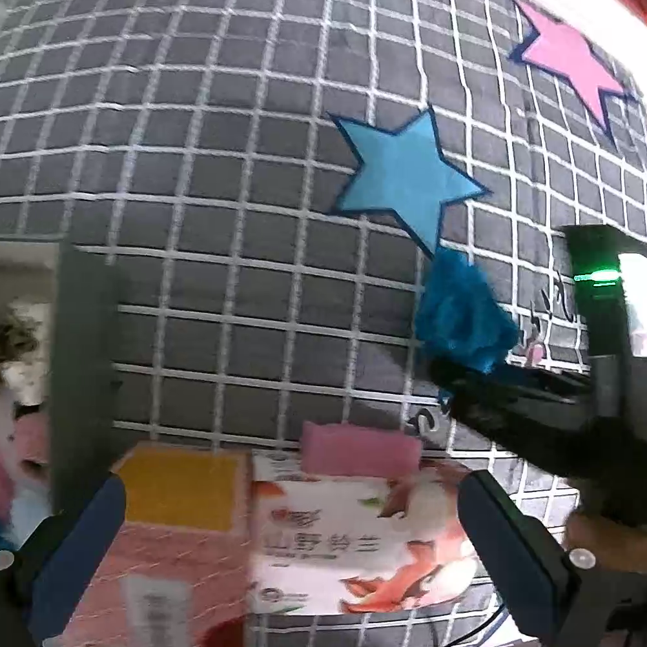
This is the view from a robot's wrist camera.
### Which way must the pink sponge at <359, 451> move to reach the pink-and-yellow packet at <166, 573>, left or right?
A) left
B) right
A

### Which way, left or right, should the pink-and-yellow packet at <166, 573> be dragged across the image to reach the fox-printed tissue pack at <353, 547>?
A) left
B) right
B

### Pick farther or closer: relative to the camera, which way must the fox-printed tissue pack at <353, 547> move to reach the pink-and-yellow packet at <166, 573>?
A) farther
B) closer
B

